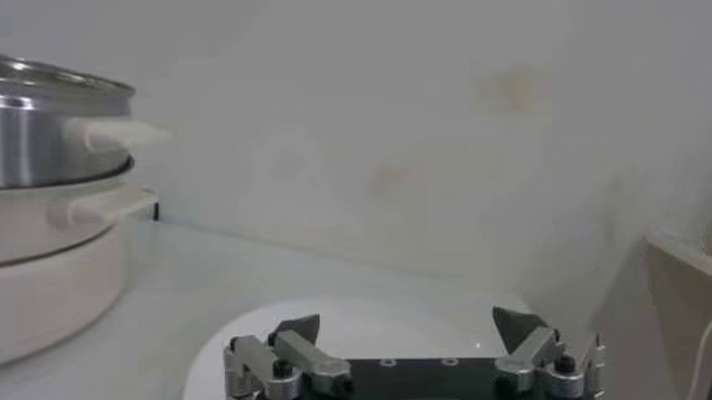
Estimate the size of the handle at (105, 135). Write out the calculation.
Physical span ≈ 8.7 cm
Opposite edges: (64, 135), (170, 135)
Span in pixels = 170 − 64 = 106 px
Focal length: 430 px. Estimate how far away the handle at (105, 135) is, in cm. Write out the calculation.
Distance from the camera = focal length × physical span / span in pixels = 430 × 8.7 / 106 = 35.3 cm
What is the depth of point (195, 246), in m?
0.635
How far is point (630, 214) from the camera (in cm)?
70.2
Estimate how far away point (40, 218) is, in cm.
31.8
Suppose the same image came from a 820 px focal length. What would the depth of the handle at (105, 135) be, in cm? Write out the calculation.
Distance from the camera = focal length × physical span / span in pixels = 820 × 8.7 / 106 = 67.3 cm
